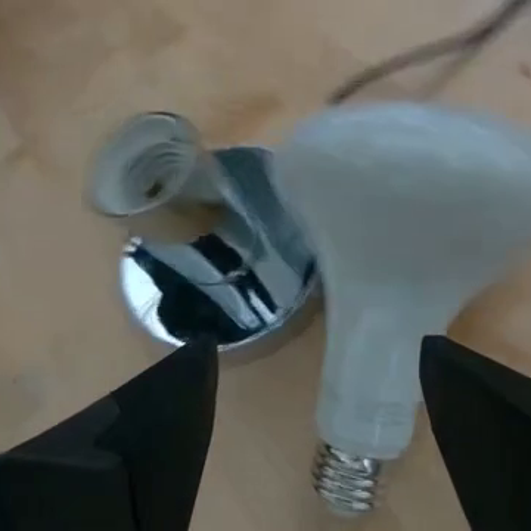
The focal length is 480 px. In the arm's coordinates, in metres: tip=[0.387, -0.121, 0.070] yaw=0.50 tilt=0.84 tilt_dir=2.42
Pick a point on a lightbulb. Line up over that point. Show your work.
Lightbulb: pixel (418, 221)
Where the gripper would land: (357, 381)
Error right in the picture ≈ 0.025 m
Error up in the picture ≈ 0.037 m
Picture right, in the arm's axes = (cos(yaw), sin(yaw)) = (cos(0.50), sin(0.50)) = (0.878, 0.479)
Picture up, in the arm's axes = (-sin(yaw), cos(yaw)) = (-0.479, 0.878)
Move = error right * picture right + error up * picture up = 0.025 * (0.878, 0.479) + 0.037 * (-0.479, 0.878) = (0.004, 0.044) m
New position = tip + move = (0.387, -0.121) + (0.004, 0.044) = (0.391, -0.077) m
Distance to move = sqrt(0.004^2 + 0.044^2) = 0.044 m
Lined up already (within 0.02 m)? 0.044 >= 0.02, so no
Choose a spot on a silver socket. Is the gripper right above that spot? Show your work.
Silver socket: pixel (219, 288)
Where the gripper would land: (357, 381)
Error right in the picture ≈ -0.056 m
Error up in the picture ≈ 0.043 m
Picture right, in the arm's axes = (cos(yaw), sin(yaw)) = (cos(0.50), sin(0.50)) = (0.878, 0.479)
Picture up, in the arm's axes = (-sin(yaw), cos(yaw)) = (-0.479, 0.878)
Move = error right * picture right + error up * picture up = -0.056 * (0.878, 0.479) + 0.043 * (-0.479, 0.878) = (-0.070, 0.011) m
New position = tip + move = (0.387, -0.121) + (-0.070, 0.011) = (0.317, -0.110) m
Distance to move = sqrt((-0.070)^2 + 0.011^2) = 0.071 m
Lined up (within 0.02 m)? 0.071 >= 0.02, so no
